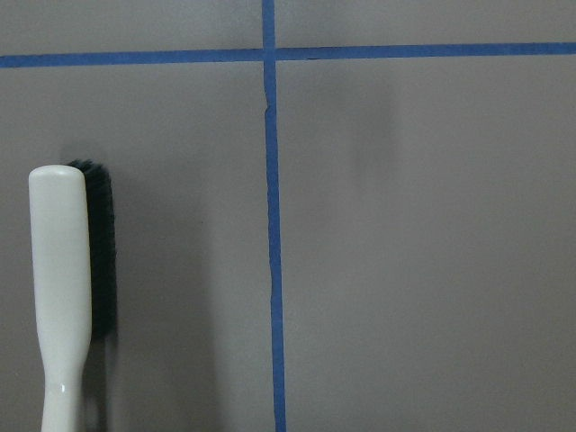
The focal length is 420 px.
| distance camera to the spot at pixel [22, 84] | 0.343 m |
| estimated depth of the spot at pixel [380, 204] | 0.357 m |
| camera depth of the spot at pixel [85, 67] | 0.343 m |
